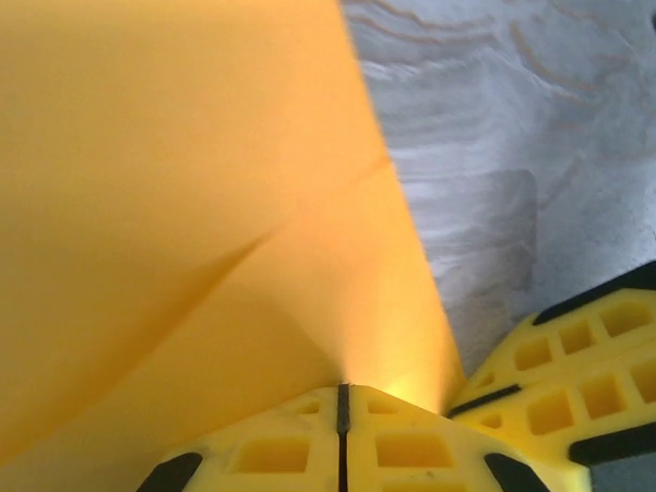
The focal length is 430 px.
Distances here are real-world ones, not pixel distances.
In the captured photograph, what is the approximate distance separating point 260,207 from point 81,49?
0.033 meters

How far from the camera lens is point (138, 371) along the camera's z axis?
66 millimetres

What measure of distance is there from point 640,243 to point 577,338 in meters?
0.086

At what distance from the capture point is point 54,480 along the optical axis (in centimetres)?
6.3

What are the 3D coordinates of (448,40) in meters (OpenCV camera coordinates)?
(0.025, -0.043, 0.089)

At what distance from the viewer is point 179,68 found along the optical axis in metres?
0.062

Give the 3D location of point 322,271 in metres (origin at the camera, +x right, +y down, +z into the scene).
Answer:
(-0.001, 0.005, 0.083)

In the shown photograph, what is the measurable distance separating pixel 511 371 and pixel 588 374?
0.068ft

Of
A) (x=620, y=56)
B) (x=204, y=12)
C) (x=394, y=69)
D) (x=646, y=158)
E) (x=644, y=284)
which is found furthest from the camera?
(x=646, y=158)

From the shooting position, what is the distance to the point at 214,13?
0.207 ft

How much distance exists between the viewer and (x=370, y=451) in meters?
0.063

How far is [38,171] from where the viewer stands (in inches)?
2.19

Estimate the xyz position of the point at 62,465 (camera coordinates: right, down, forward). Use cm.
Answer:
(-3.9, 3.2, 6.3)

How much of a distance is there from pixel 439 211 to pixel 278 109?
46 millimetres

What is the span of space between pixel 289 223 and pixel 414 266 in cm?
3.6

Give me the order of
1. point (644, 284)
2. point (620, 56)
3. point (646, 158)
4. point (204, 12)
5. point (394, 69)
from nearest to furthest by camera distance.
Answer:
1. point (204, 12)
2. point (394, 69)
3. point (644, 284)
4. point (620, 56)
5. point (646, 158)

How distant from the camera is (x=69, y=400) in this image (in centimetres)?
6.2

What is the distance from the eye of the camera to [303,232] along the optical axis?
3.08 inches

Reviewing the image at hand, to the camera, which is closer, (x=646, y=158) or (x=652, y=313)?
(x=652, y=313)

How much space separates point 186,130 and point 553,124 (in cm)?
10.0

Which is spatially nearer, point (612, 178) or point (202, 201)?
point (202, 201)

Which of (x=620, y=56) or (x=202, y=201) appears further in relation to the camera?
(x=620, y=56)

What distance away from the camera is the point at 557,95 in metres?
0.115
